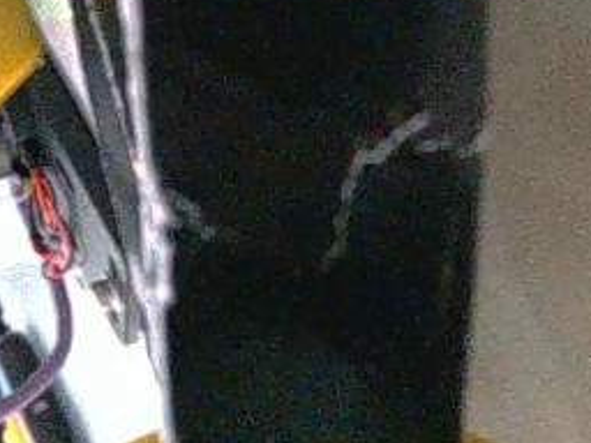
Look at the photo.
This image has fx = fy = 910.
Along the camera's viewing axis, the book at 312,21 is 1.6 in out.
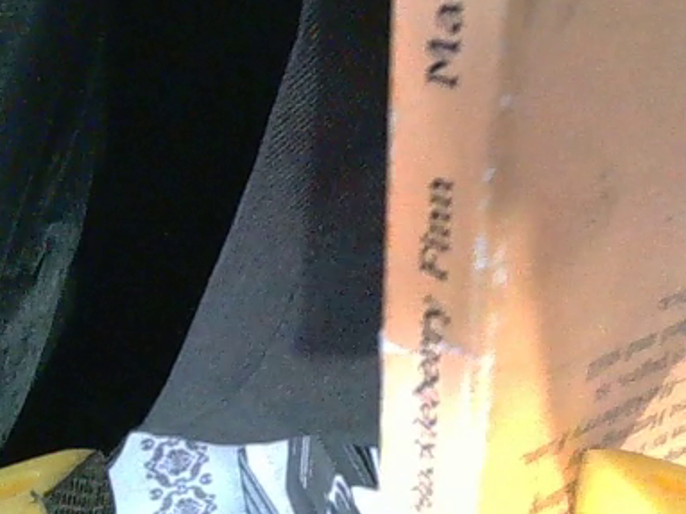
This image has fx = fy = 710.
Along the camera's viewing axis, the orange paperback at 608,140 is 2.8 in out.
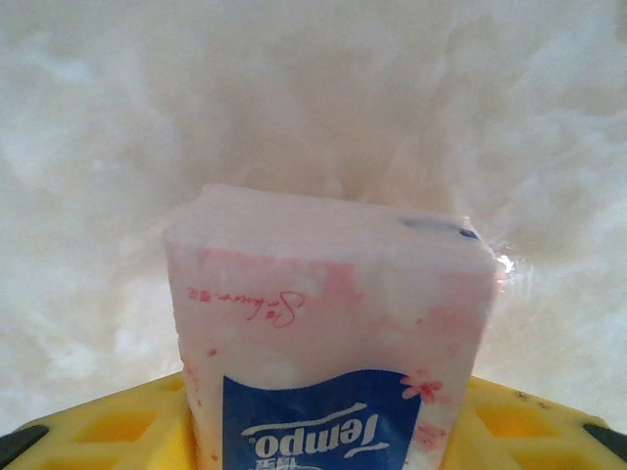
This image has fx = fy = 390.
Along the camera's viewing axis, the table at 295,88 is 3.7 in out.
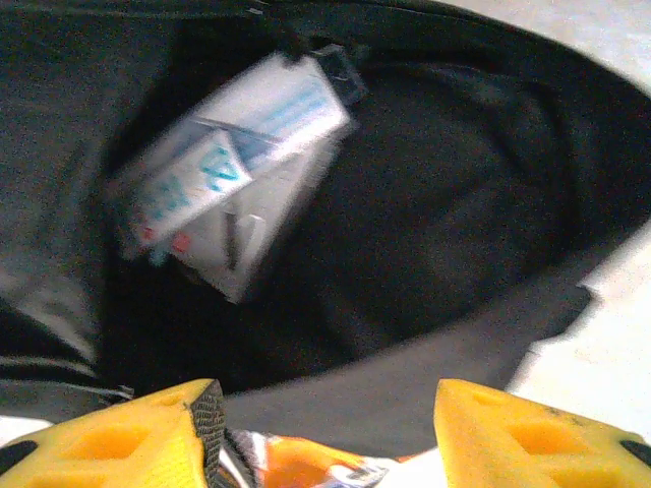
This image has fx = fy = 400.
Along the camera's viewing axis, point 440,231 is 12.4 in out.
